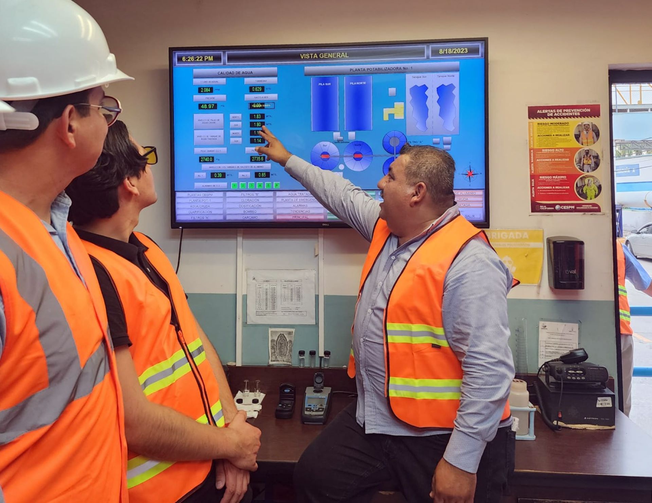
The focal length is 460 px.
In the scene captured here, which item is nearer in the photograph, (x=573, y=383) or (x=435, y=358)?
(x=435, y=358)

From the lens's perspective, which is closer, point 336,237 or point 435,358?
point 435,358

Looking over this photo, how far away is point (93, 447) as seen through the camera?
896mm

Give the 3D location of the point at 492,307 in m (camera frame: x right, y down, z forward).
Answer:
(0.53, 0.18, 1.46)

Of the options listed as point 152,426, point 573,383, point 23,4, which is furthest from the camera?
point 573,383

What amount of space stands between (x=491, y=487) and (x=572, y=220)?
129 centimetres

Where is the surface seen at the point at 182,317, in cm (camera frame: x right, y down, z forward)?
(-41, 19, 133)

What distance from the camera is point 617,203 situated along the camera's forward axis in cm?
233

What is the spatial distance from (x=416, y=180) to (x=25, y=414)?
134cm

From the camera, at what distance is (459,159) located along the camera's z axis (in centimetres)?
214

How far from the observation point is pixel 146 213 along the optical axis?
236 cm

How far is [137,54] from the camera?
2.32 m

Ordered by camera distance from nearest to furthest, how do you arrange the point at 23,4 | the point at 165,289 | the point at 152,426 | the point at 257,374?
the point at 23,4 < the point at 152,426 < the point at 165,289 < the point at 257,374

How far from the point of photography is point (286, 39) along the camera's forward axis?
2256 millimetres

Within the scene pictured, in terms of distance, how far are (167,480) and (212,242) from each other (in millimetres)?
1329

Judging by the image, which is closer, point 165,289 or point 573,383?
point 165,289

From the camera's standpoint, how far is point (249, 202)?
2232 mm

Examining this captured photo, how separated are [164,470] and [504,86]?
209 centimetres

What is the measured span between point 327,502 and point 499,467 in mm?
605

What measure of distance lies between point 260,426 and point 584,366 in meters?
1.39

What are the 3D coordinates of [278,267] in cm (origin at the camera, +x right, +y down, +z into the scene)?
(-24, 8, 232)

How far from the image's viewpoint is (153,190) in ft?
4.71

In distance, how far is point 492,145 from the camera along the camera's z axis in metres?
2.20
